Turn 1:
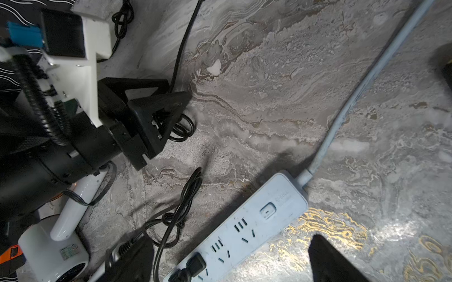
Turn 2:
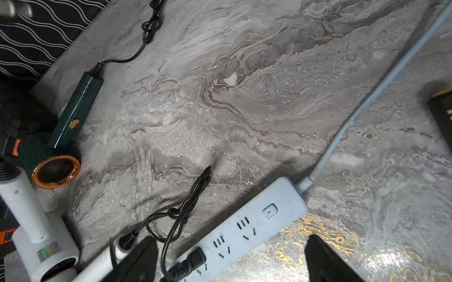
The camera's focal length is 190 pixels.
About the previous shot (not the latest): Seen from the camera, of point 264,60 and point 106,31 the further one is point 264,60.
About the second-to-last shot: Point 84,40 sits 14.1 centimeters from the camera.
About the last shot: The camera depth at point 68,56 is 49.0 centimeters.
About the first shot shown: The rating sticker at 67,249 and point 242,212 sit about 37.0 centimeters from each other.
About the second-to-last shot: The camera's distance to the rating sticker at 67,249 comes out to 36.4 centimeters.
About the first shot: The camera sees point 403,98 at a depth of 16.2 centimeters.
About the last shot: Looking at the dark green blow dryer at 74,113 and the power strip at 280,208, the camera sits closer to the power strip.
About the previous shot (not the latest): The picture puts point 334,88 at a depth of 18.9 centimeters.
